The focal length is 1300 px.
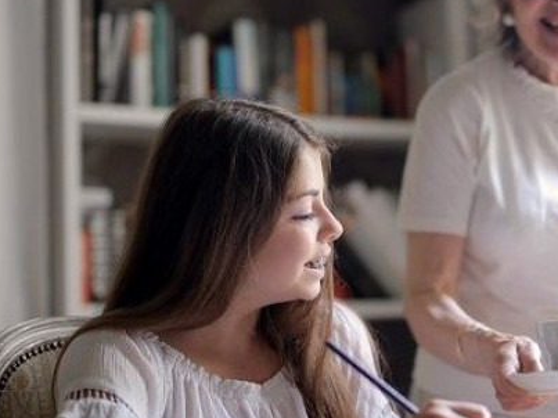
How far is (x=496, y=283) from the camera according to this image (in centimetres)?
187

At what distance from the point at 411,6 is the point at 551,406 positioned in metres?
1.72

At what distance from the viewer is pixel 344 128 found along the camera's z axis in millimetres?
3075

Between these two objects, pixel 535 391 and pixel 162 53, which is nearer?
pixel 535 391

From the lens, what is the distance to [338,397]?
1463 mm

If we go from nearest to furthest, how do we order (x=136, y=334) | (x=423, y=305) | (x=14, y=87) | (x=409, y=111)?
(x=136, y=334), (x=423, y=305), (x=14, y=87), (x=409, y=111)

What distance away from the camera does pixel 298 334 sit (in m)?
1.47

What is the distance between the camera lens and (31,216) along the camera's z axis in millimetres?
2737

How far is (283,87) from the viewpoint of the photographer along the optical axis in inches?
123

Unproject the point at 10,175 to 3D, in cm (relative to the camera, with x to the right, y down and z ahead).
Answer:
(-55, -7, 271)

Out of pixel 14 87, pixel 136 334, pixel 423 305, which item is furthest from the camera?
pixel 14 87

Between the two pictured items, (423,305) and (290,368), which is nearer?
(290,368)

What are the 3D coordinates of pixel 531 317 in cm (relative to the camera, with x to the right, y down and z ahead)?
(36, 16, 185)

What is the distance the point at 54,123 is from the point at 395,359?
41.2 inches

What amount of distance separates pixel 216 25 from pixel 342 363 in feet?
6.04

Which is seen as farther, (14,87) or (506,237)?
(14,87)

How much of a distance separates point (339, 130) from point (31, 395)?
1.65 meters

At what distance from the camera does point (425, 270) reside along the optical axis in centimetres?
185

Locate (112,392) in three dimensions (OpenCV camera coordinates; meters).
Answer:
(-0.16, 0.18, 1.26)

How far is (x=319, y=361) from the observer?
1.46 m

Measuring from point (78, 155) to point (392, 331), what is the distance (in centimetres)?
94

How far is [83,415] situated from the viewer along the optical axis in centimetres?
121

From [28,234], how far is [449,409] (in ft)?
5.83
